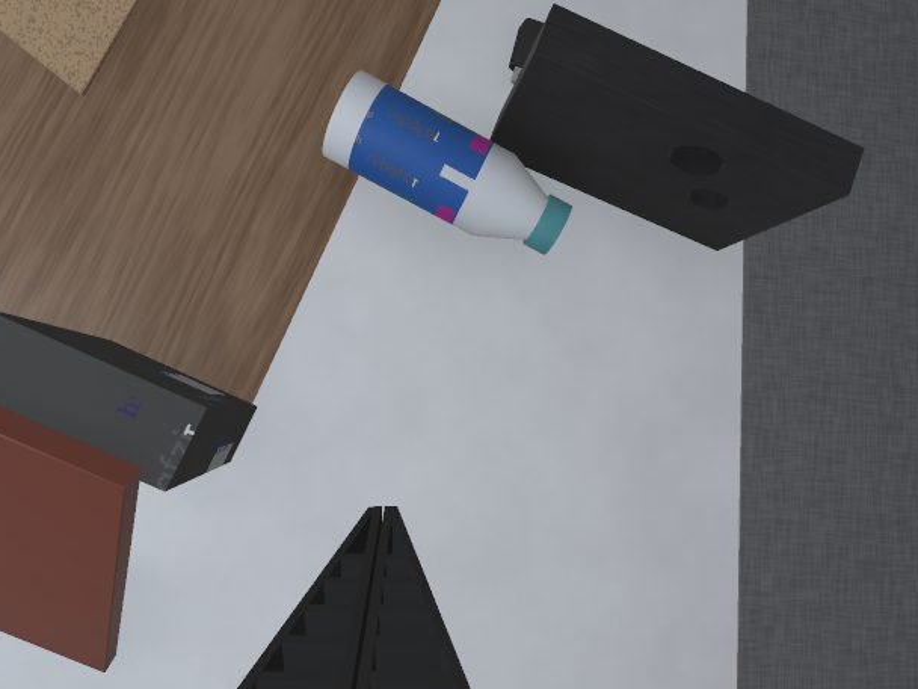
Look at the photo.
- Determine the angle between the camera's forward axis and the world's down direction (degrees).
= 10
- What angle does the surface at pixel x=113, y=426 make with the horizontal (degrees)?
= 0
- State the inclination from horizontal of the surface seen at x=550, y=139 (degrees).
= 90
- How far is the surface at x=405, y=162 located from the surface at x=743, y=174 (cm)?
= 16
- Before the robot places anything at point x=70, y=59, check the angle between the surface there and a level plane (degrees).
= 20
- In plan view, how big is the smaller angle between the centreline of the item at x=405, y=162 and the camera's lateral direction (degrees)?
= 27
